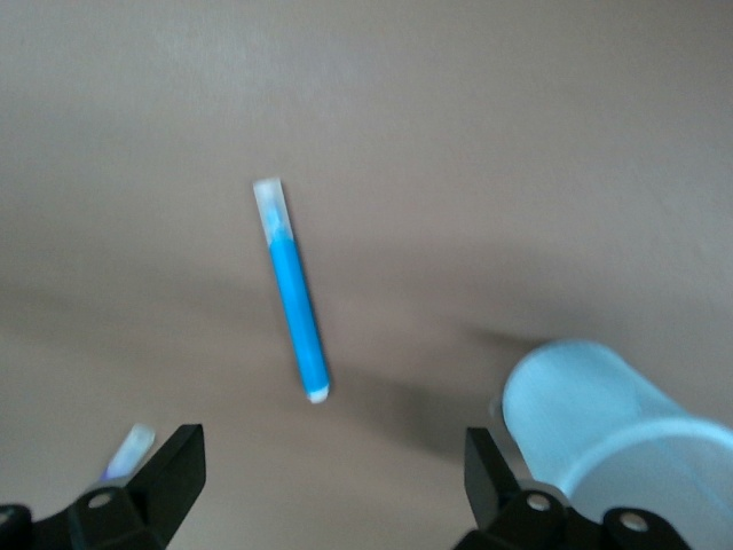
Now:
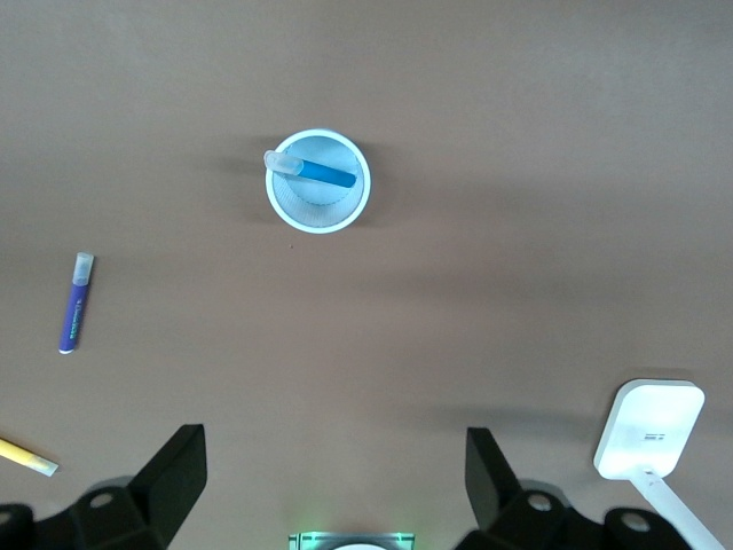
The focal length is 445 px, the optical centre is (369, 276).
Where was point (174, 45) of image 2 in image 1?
[414, 161]
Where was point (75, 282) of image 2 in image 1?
[109, 472]
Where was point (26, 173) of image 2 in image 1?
[99, 289]
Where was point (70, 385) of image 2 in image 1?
out of view
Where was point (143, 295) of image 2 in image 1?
[209, 513]
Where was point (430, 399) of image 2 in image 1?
out of view
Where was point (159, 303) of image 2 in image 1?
[230, 532]
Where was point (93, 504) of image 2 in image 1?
on the gripper
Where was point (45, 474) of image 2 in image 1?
out of view
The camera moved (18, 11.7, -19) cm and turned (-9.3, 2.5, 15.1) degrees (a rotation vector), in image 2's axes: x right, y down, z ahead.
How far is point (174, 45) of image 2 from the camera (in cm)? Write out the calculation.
Same point in image 1: (414, 161)
Lens distortion: small
With the camera's turn undone = (414, 161) rotated by (9.3, -2.5, -15.1) degrees = (354, 75)
Parallax in x = 354 - 174 = 180 px
Pixels from centre = 354 - 369 = -15 px
Depth = (focal length * move right - pixels from centre * move ahead) / parallax = (445 * 18 - (-15) * (-19)) / 180 = (8010 - 285) / 180 = 7725 / 180 = 42.9 cm
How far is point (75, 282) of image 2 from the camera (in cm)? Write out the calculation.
Same point in image 1: (109, 472)
Lens distortion: small
With the camera's turn undone = (109, 472) rotated by (9.3, -2.5, -15.1) degrees = (150, 454)
Parallax in y = 454 - 282 = 172 px
Pixels from centre = 454 - 276 = 178 px
Depth = (focal length * move down - pixels from centre * move ahead) / parallax = (445 * 11.7 - 178 * (-19)) / 172 = (5206.5 - (-3382)) / 172 = 8588.5 / 172 = 49.9 cm
